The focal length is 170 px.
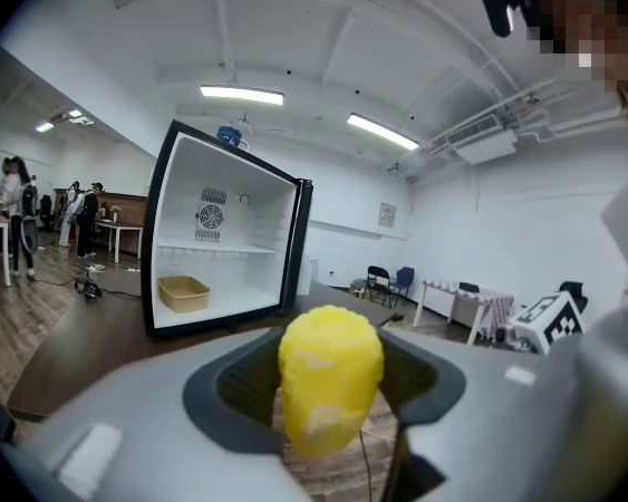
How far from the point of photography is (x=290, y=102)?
94.44 inches

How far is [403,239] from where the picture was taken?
172.88 inches

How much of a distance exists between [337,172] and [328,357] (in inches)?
167.84

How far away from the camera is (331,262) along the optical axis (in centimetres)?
400.4

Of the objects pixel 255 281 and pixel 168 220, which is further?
pixel 255 281

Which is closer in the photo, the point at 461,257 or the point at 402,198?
the point at 461,257

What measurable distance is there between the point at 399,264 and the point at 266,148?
180.02 inches

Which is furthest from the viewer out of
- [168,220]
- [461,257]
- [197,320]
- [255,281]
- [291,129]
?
[291,129]

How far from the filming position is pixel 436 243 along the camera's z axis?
3325 mm

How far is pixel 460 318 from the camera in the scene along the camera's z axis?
95.88 inches

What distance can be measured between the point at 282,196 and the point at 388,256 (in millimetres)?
4337

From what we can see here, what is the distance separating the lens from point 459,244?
9.097ft

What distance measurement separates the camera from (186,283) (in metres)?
0.488

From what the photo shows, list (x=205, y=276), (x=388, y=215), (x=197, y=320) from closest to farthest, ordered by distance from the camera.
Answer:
(x=197, y=320) < (x=205, y=276) < (x=388, y=215)

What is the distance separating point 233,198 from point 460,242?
3927mm

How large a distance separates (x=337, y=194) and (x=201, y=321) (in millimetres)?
3921

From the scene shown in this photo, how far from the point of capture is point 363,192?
4.014 m

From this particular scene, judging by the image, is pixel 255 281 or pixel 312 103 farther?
pixel 312 103

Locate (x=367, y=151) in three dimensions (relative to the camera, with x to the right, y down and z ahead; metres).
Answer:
(1.285, -2.438, 3.599)

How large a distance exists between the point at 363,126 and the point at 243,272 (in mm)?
2700

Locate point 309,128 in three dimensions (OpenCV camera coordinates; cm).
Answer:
(-12.2, -262.2, 312.4)

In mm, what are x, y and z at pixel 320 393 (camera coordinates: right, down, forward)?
(3, 83, 82)

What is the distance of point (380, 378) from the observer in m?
0.092
